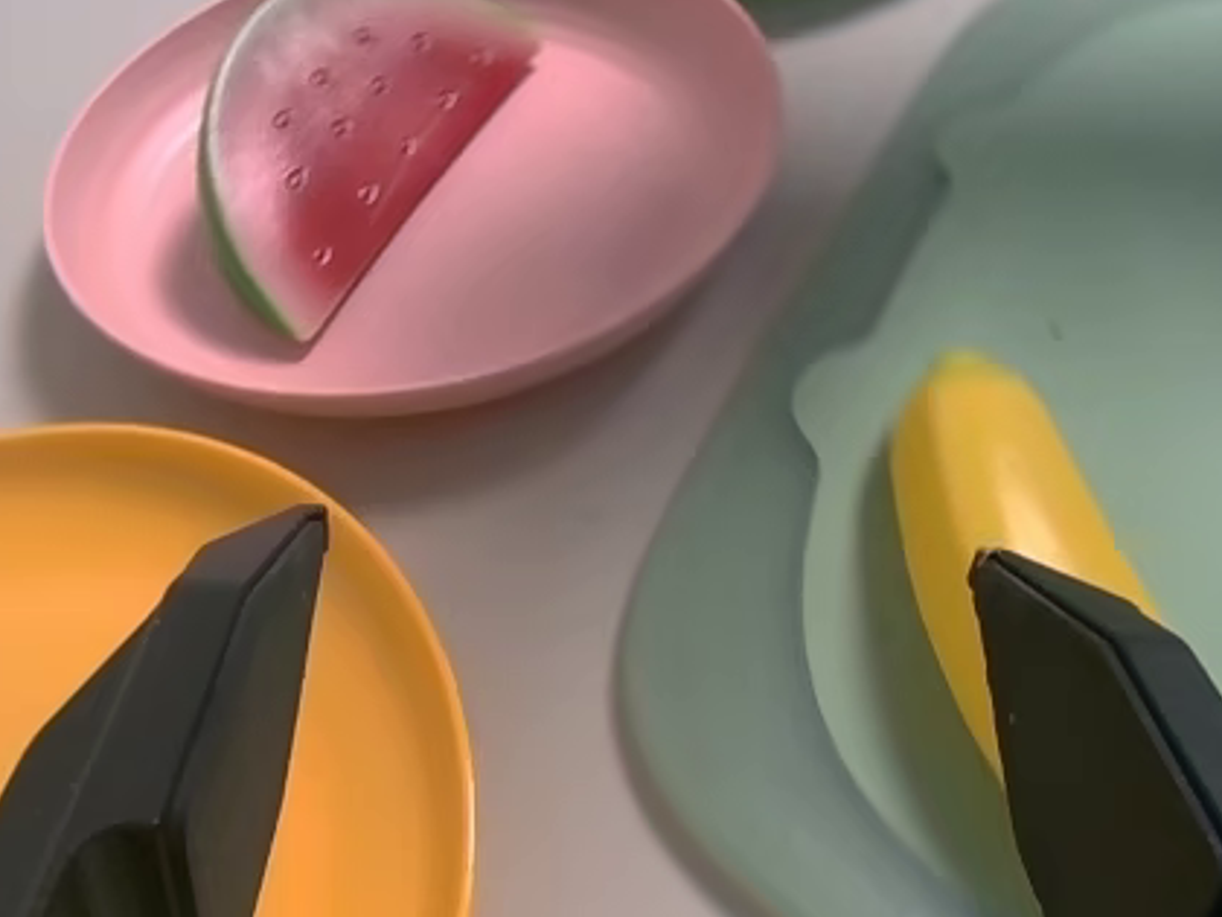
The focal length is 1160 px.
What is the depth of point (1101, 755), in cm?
9.6
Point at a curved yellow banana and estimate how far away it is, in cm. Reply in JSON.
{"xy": [984, 473], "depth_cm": 20.8}
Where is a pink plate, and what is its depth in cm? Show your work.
Pixel: (597, 196)
Opposite edges: (52, 267), (777, 85)
Size in the image = √((777 - 52)² + (267 - 85)²) = 747 px
Physical size ≈ 19.6 cm
Depth = focal length · physical size / size in the image = 1160 · 19.6 / 747 = 30.4 cm
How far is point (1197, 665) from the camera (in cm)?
9.5
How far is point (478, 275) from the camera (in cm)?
30.4
